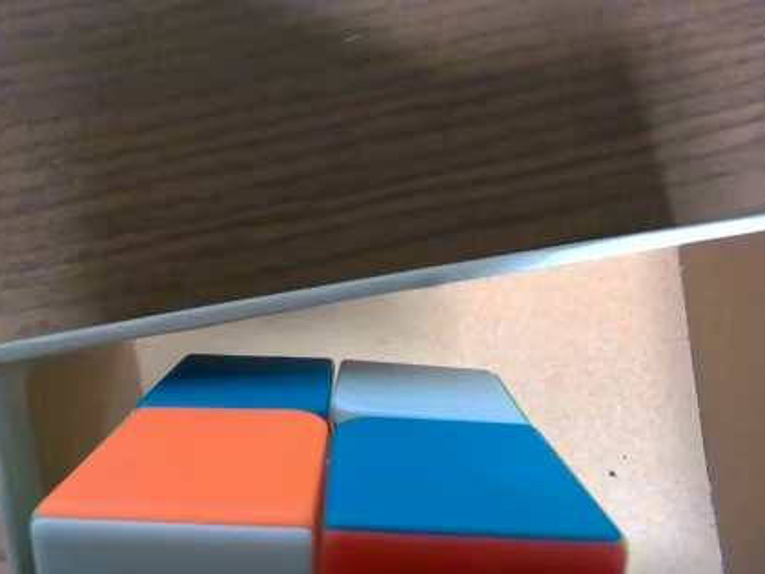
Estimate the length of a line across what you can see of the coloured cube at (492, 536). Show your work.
Physical size: about 2.6 cm
Edge pixels: (323, 536), (620, 536)
Apparent size = 620 - 323 = 297 px
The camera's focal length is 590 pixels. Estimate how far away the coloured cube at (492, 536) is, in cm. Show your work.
Depth = focal length * physical size / apparent size = 590 * 2.6 / 297 = 5.2 cm
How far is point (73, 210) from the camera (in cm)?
17.2
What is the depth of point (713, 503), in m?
0.193
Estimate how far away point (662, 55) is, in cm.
19.5
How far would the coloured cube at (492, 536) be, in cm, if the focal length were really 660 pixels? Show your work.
Depth = focal length * physical size / apparent size = 660 * 2.6 / 297 = 5.8 cm
